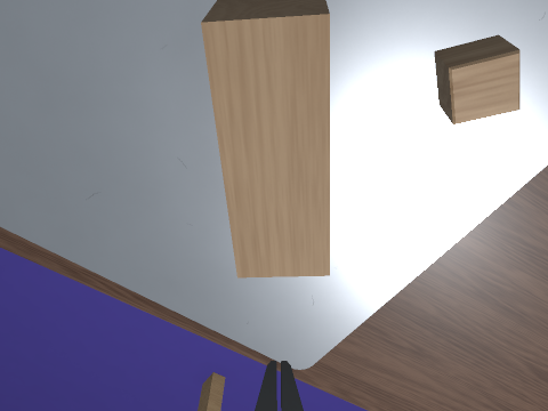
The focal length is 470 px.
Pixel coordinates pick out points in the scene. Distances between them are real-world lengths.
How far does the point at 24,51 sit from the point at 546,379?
0.433 metres

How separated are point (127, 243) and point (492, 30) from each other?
0.822 ft

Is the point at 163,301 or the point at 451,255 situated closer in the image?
the point at 451,255

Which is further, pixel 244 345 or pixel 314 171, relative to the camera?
pixel 244 345

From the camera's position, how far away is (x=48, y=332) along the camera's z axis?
169.8cm

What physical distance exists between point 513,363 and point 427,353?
0.222ft

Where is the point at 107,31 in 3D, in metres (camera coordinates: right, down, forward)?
(-0.086, -0.090, 0.243)

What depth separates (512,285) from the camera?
328 mm

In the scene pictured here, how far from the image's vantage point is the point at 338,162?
28.0cm

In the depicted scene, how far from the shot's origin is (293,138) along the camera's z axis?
21.2cm

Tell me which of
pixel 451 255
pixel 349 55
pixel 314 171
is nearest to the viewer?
pixel 314 171

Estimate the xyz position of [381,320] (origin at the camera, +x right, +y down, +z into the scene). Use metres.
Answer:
(0.080, 0.085, 0.351)

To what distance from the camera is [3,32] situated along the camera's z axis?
24.5cm

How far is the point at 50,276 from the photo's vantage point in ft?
5.072

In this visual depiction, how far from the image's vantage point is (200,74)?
0.832ft

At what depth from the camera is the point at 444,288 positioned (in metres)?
0.332

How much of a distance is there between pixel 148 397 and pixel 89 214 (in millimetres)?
1797
